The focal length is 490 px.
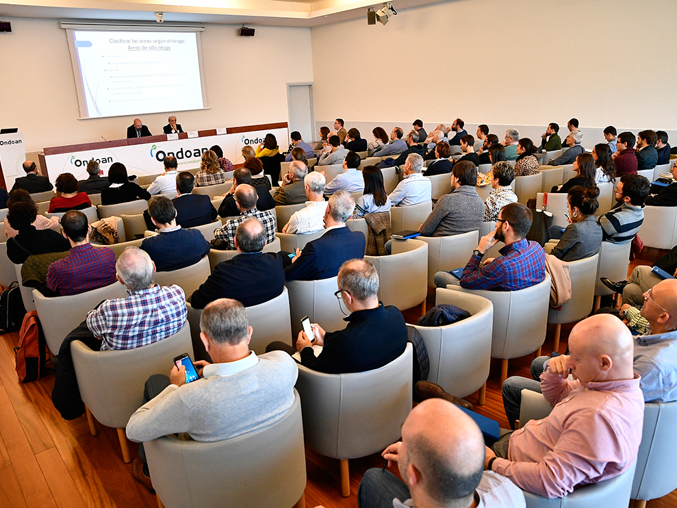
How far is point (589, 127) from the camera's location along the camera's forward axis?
10464 millimetres

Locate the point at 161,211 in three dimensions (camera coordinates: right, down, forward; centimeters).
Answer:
(-129, -31, 355)

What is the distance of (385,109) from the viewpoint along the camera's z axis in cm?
1450

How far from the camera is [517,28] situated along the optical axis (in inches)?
440

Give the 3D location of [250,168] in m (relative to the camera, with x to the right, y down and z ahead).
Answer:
(-1.06, -1.03, 5.85)

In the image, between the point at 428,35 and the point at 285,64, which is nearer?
the point at 428,35

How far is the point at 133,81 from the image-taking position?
12.3 meters

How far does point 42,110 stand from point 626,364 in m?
12.9

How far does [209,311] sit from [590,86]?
10.8m

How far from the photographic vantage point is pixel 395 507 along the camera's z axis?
1430mm

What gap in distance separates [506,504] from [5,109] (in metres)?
12.8

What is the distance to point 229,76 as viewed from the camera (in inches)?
556

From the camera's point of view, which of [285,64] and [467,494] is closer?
[467,494]

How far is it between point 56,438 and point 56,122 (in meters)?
10.6

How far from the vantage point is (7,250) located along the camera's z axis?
157 inches

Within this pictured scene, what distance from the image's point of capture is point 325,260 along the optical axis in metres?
3.37

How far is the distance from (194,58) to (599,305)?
40.4 feet

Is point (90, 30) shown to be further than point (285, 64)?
No

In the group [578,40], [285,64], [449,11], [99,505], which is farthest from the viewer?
[285,64]

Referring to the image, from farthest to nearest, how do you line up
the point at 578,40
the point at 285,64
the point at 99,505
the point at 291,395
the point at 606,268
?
the point at 285,64
the point at 578,40
the point at 606,268
the point at 99,505
the point at 291,395

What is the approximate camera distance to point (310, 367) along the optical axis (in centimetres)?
232

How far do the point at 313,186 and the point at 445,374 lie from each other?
2.20 m

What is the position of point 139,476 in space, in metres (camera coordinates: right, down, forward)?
(-1.06, 1.19, 2.61)
